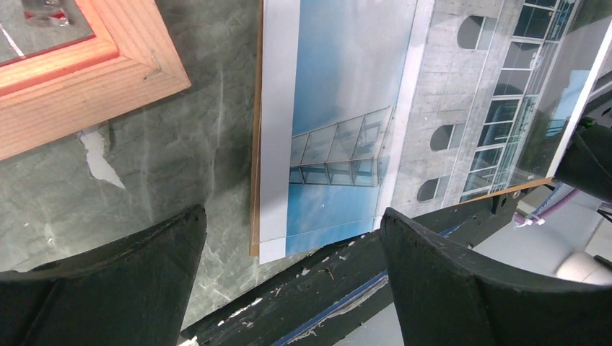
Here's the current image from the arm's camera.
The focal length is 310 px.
[INFO] which nearer the spot at pixel column 395, row 204 or the spot at pixel column 50, row 163: The spot at pixel column 50, row 163
[INFO] the spot at pixel column 125, row 85 camera distance: 9.3 centimeters
[INFO] depth of the spot at pixel column 466, row 118: 19.7 centimeters
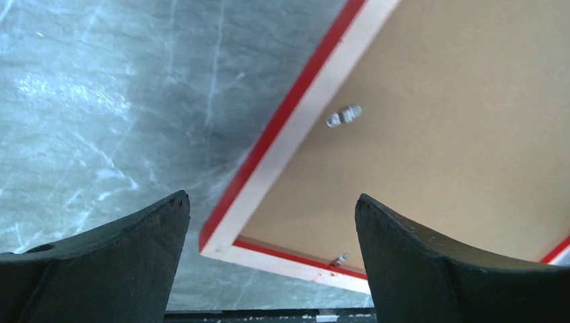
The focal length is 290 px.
[INFO] which nearer the spot at pixel column 415, row 182 or the spot at pixel column 300, row 99: The spot at pixel column 300, row 99
[INFO] the spot at pixel column 493, row 17 camera distance: 18.9 centimeters
[INFO] depth of the spot at pixel column 340, row 210: 22.9 centimeters
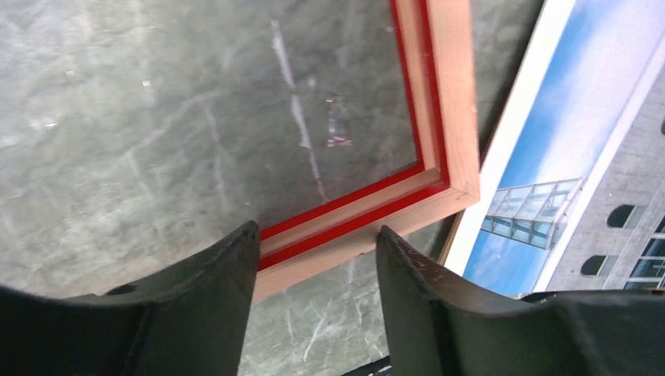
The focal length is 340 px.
[INFO] which nearer the spot at pixel column 215, row 343 or the spot at pixel column 425, row 253: The spot at pixel column 215, row 343
[INFO] the spot at pixel column 473, row 270 camera distance: 19.5 centimeters
[INFO] depth of the spot at pixel column 109, row 269: 14.5 centimeters
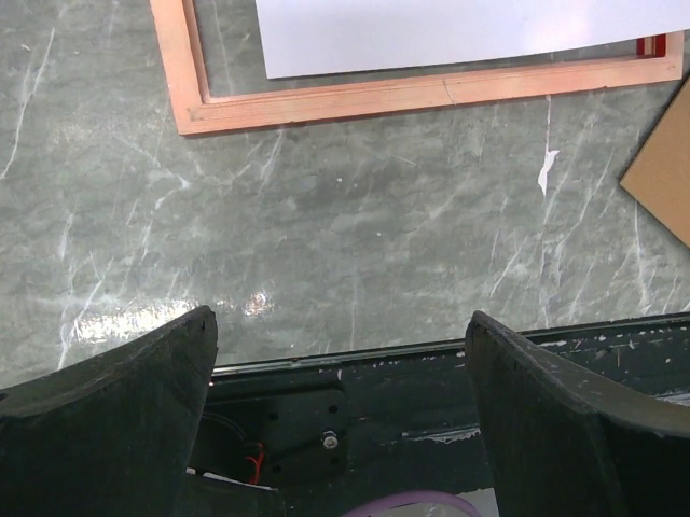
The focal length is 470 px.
[INFO] which nearer the spot at pixel column 555, row 186 or the spot at pixel column 189, row 107: The spot at pixel column 189, row 107
[INFO] the spot at pixel column 412, row 325 camera distance: 33.0 centimeters
[INFO] depth of the spot at pixel column 228, row 178: 28.6 centimeters
